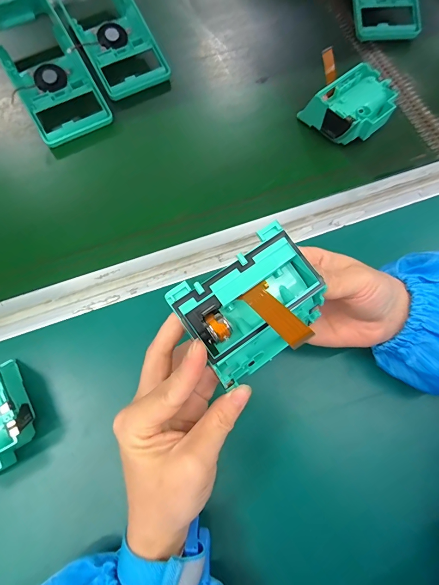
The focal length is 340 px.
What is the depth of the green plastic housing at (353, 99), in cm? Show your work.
Endpoints: (318, 131), (378, 71)
Real span: about 9.1 cm
Span in pixels = sqrt((378 - 318)^2 + (131 - 71)^2) = 85 px
Depth = focal length * real span / span in pixels = 340 * 9.1 / 85 = 36.4 cm
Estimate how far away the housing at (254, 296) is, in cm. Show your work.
Endpoints: (190, 337), (307, 260)
Real span: about 7.0 cm
Span in pixels = sqrt((307 - 190)^2 + (337 - 260)^2) = 140 px
Depth = focal length * real span / span in pixels = 340 * 7.0 / 140 = 17.0 cm
